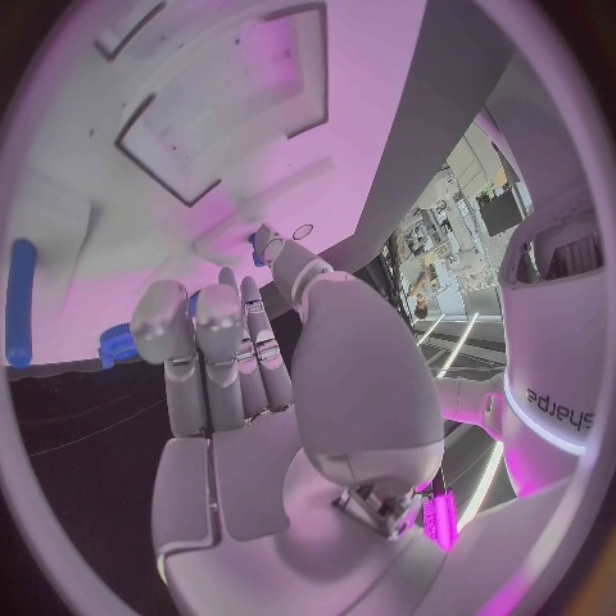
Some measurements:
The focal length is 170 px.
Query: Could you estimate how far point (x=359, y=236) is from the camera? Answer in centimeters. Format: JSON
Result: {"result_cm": 29.9}
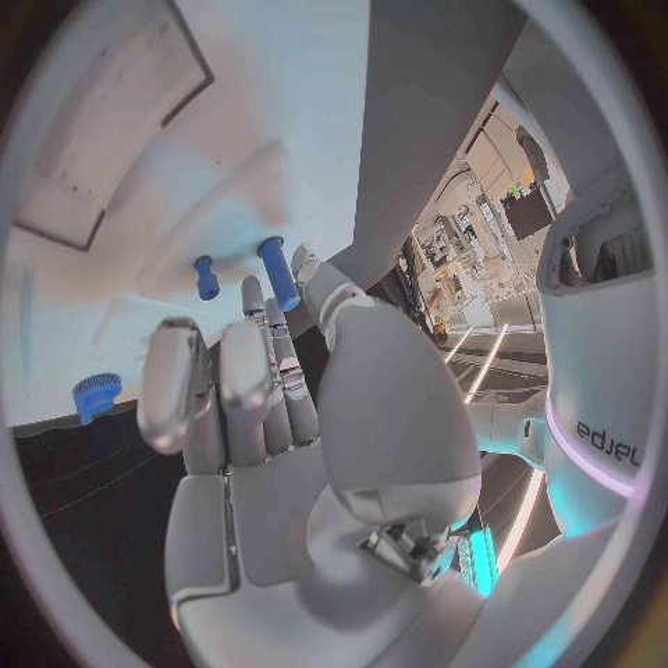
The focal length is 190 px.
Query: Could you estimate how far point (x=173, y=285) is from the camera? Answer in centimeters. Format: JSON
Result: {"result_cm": 10.1}
